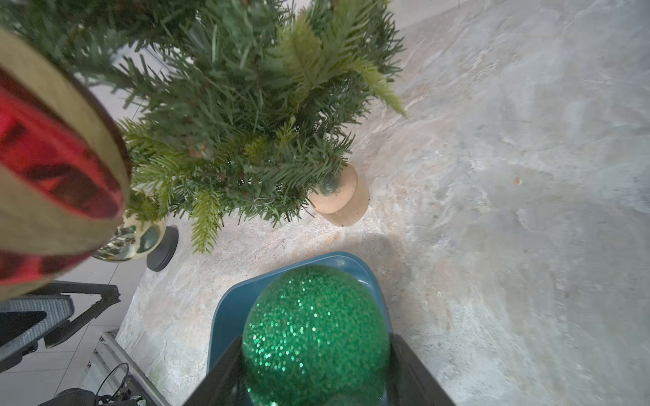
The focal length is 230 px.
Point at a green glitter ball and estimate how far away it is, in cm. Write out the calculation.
Location: (316, 334)
Opposite edges: (242, 335), (388, 335)
Apparent size = 388 − 242 = 146 px
Physical size ≈ 5.5 cm
Depth = focal length × physical size / apparent size = 230 × 5.5 / 146 = 8.7 cm
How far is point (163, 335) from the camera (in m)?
0.488
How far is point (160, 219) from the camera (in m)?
0.184
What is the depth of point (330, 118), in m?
0.181
